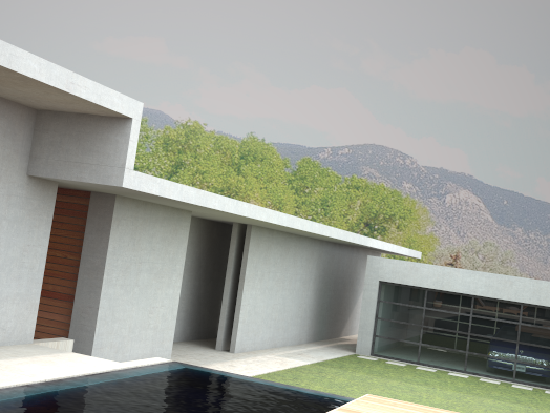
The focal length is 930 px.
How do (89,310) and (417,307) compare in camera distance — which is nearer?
(89,310)

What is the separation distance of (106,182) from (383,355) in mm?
16189

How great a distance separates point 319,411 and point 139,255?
19.0 ft

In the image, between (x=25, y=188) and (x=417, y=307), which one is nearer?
(x=25, y=188)

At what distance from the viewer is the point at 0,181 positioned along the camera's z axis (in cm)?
1194

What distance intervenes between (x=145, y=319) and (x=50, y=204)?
4.23 meters

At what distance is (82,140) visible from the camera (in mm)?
12300

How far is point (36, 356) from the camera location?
39.5 feet

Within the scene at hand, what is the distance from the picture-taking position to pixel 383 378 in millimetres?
21667

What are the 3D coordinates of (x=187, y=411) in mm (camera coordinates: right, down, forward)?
(-946, 2179, 10027)

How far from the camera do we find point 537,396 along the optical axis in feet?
76.5

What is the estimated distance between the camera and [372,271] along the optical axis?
88.4 ft

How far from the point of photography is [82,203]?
15581 mm

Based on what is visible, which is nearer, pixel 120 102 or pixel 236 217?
pixel 120 102

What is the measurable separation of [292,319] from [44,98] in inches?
617

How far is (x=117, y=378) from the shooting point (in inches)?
448

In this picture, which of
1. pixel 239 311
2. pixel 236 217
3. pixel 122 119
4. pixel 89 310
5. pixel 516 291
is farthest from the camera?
pixel 516 291

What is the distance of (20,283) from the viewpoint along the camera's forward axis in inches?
501

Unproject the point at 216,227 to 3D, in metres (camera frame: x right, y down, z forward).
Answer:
(-1.50, 0.53, 23.76)

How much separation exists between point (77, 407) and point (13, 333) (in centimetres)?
382

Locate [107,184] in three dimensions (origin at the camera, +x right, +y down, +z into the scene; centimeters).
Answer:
(-221, -29, 1213)

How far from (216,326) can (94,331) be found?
974 cm

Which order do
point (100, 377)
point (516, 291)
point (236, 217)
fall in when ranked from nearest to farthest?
point (100, 377) < point (236, 217) < point (516, 291)
